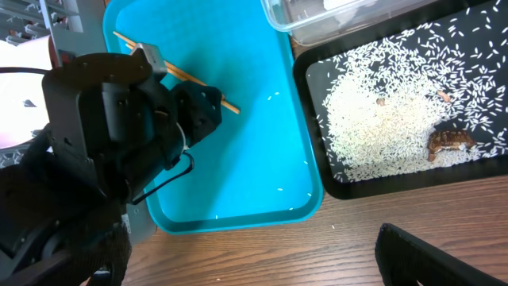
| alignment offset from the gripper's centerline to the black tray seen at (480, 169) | Right by 9.8 inches, then down by 2.9 inches. |
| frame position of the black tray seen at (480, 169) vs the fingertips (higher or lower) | Higher. |
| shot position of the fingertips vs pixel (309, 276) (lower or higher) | Higher. |
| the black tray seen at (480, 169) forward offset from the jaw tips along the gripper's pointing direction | 6.8 inches. |
